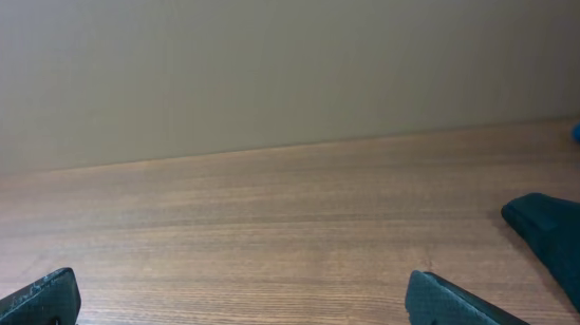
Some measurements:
For alignment with the black fabric seen at (550,221), the direction of travel is right.
